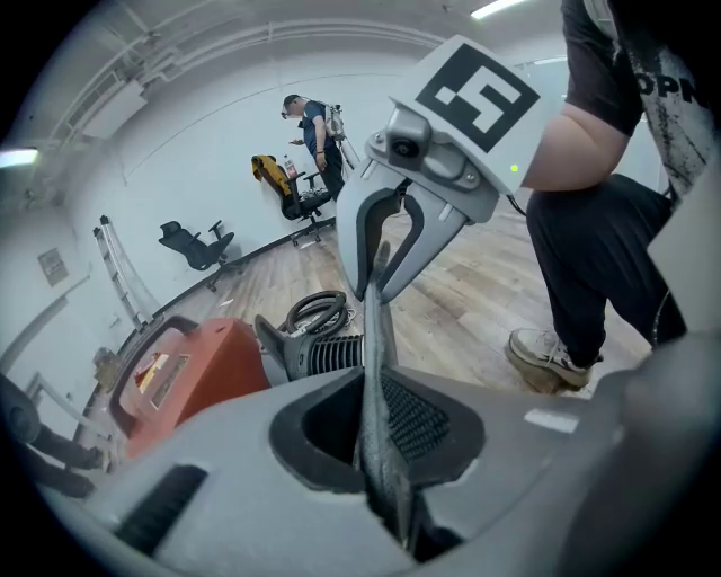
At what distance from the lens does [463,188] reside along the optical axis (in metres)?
0.096

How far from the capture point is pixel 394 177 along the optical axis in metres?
0.113

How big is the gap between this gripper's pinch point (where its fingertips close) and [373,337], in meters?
0.022

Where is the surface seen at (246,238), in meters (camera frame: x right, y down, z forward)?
(-1.905, -0.782, 2.352)

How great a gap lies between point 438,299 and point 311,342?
67.8cm

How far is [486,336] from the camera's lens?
503 mm

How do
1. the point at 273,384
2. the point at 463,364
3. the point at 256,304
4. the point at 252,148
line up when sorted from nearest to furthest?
1. the point at 273,384
2. the point at 463,364
3. the point at 256,304
4. the point at 252,148

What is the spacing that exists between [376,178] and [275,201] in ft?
9.368

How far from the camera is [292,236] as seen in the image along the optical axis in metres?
2.442

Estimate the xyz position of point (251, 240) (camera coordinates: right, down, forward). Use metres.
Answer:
(-1.826, -0.750, 2.402)

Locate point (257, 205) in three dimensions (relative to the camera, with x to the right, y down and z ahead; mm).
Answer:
(-1647, -1248, 2208)

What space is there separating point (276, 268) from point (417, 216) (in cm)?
182.4

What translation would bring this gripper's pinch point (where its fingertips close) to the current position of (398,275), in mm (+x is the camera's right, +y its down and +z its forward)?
(18, -62, 23)

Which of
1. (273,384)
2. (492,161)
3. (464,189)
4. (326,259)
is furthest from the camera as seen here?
(326,259)

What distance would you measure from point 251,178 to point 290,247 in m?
1.263

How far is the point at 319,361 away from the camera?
0.139 m

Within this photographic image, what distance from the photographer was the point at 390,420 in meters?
0.082

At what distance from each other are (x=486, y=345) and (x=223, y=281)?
2.872 metres

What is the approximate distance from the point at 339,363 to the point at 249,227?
2994mm

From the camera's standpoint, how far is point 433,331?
1.947 feet

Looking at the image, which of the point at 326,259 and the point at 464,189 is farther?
the point at 326,259

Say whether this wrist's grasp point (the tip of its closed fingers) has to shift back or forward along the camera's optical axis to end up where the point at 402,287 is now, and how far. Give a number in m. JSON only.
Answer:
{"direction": "forward", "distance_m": 0.025}

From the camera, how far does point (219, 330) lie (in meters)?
0.132

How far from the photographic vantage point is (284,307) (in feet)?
3.347

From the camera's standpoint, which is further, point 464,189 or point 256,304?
point 256,304

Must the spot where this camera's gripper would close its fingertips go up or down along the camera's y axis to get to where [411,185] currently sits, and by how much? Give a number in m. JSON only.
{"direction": "up", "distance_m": 0.129}

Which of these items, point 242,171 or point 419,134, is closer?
point 419,134
